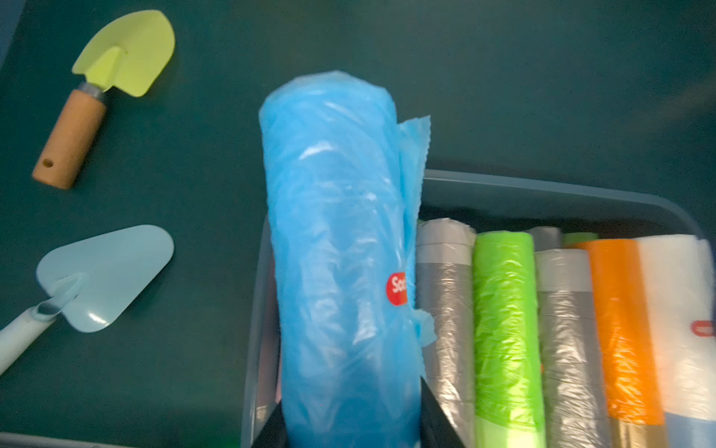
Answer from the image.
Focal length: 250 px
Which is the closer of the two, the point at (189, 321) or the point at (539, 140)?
The point at (189, 321)
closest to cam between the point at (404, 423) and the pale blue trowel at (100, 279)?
The point at (404, 423)
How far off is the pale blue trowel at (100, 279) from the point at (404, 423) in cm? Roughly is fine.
26 cm
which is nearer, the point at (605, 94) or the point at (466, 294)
The point at (466, 294)
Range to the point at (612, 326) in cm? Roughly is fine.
18 cm
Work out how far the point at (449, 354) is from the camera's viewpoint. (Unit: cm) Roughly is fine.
16 cm
